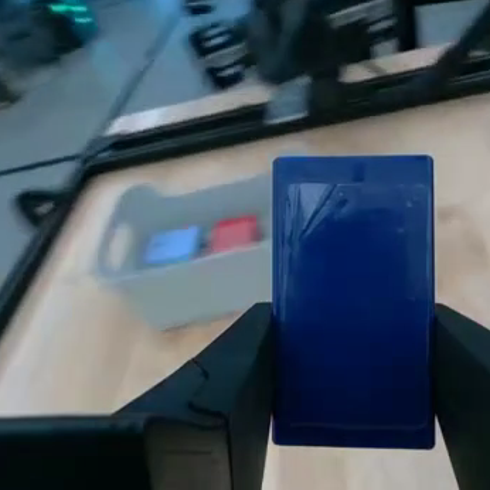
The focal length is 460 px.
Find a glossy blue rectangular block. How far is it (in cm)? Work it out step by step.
Pixel: (353, 201)
Endpoints: (354, 157), (354, 445)
Span in the image = 445 - 157 = 288 px
Real span ≈ 5.7 cm
Depth = focal length · real span / span in the image = 460 · 5.7 / 288 = 9.1 cm
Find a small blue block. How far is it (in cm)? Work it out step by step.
Pixel: (174, 247)
Endpoints: (145, 251), (200, 241)
Span in the image = √((200 - 145)² + (251 - 241)²) = 56 px
Real span ≈ 5.8 cm
Depth = focal length · real span / span in the image = 460 · 5.8 / 56 = 47.6 cm
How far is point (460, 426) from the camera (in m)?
0.08
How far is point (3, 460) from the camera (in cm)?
3.6
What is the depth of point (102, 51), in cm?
388.4
